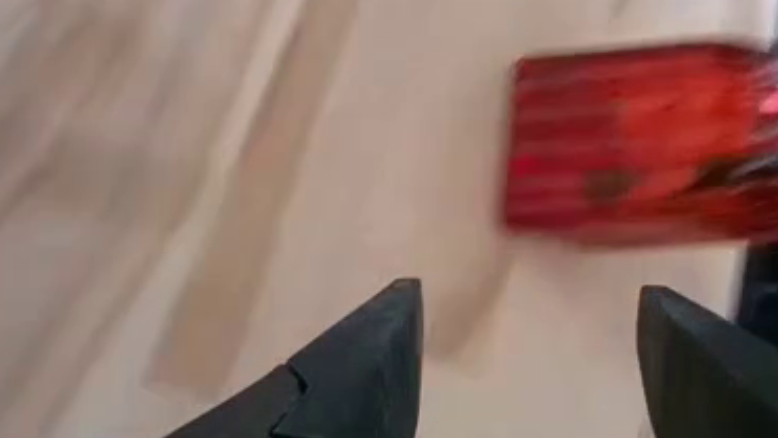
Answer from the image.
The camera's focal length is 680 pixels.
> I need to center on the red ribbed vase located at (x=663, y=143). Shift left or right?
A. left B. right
B
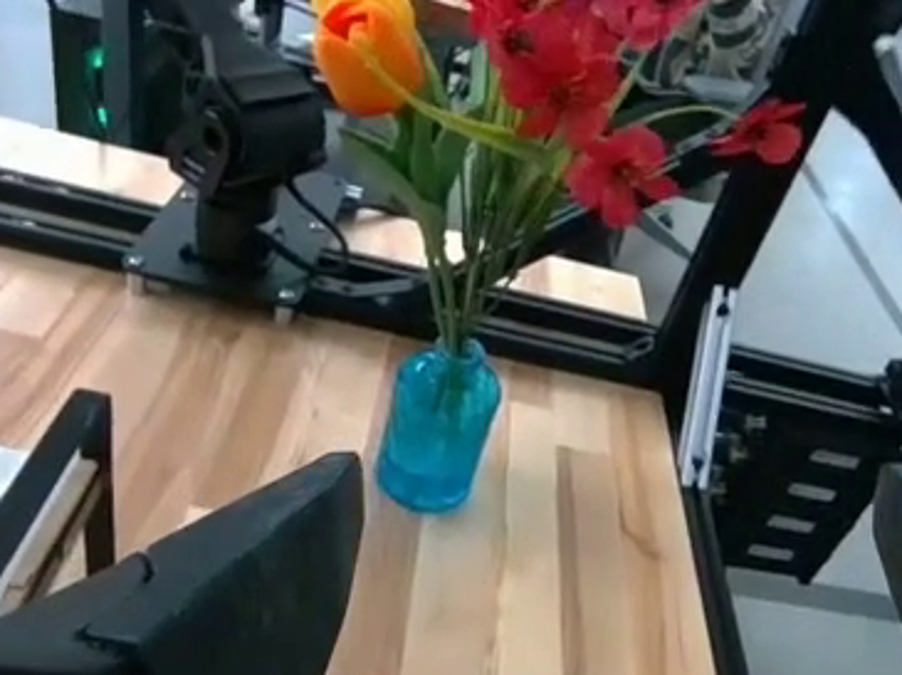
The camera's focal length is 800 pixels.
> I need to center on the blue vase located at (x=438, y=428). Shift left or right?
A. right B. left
B
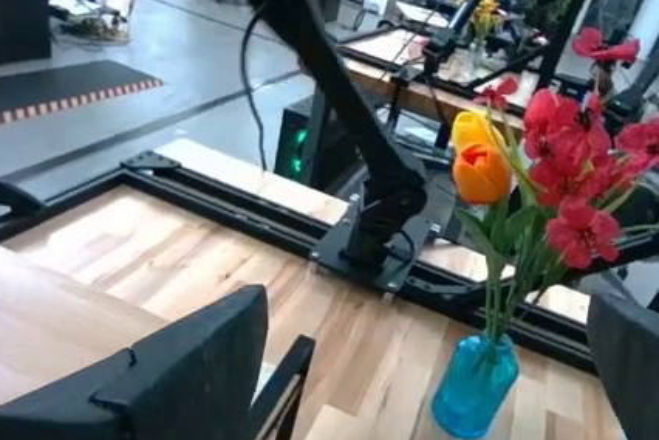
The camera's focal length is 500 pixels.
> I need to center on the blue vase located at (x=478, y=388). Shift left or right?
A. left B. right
B
